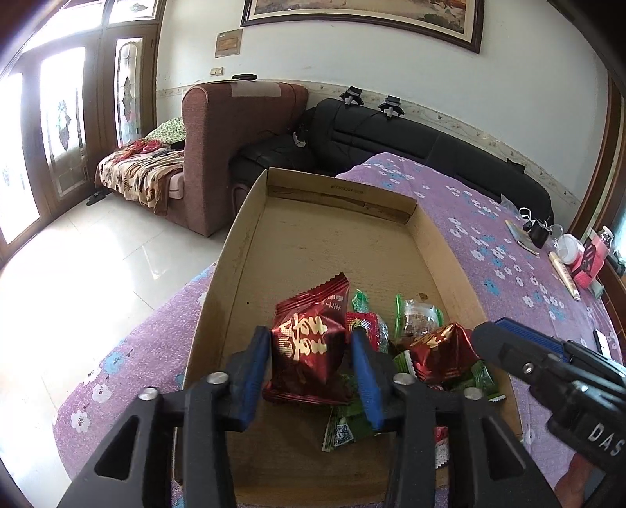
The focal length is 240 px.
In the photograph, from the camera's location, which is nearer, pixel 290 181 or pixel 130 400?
pixel 130 400

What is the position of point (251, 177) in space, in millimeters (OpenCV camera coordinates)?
(-301, -477, 1160)

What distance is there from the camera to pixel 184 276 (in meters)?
1.14

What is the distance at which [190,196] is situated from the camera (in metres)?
1.19

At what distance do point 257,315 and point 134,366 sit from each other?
0.321ft

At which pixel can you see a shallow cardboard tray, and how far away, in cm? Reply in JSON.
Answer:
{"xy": [250, 250], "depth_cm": 21.3}

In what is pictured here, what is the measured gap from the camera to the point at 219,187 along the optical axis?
121.1cm

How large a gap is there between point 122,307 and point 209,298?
1.21 metres

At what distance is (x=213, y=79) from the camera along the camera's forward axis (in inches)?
65.17

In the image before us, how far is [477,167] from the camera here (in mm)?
1108

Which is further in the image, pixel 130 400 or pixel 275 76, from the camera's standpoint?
pixel 275 76

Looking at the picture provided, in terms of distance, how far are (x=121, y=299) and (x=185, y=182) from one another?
729 millimetres

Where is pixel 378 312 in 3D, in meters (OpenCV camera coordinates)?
(0.057, 0.035, 0.188)

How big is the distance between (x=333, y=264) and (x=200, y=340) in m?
0.14

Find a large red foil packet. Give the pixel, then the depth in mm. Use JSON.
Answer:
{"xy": [309, 344], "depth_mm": 104}

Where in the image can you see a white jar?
(567, 248)

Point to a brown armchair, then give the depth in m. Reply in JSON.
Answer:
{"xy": [235, 149], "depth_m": 1.153}

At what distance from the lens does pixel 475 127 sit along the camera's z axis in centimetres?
111.9

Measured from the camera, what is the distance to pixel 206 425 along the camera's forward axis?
0.05m

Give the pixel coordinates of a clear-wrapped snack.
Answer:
(421, 319)

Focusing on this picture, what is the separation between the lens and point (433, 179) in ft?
1.73

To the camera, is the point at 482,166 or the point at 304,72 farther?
the point at 304,72

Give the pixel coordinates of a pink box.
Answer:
(591, 262)
